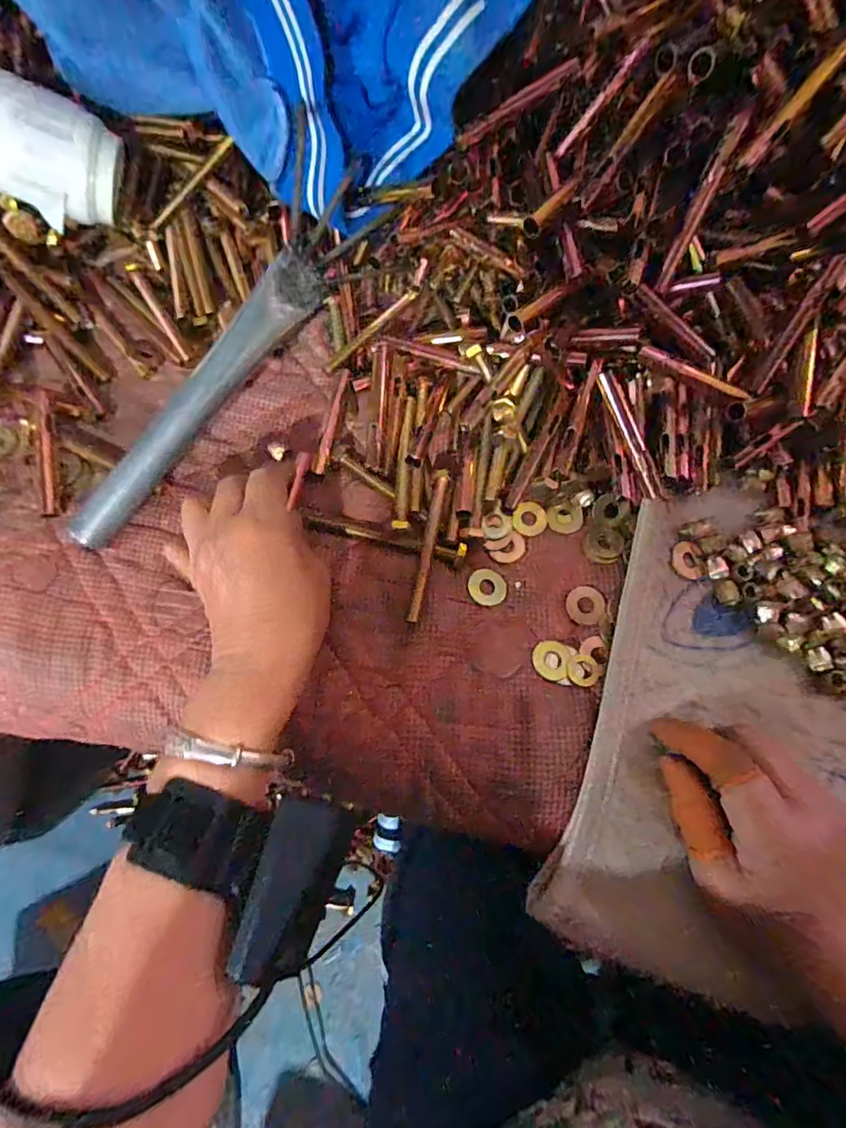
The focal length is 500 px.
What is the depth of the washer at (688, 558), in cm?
31.5
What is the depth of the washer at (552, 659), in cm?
30.3
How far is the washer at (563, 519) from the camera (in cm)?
33.8
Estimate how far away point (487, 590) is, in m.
0.317
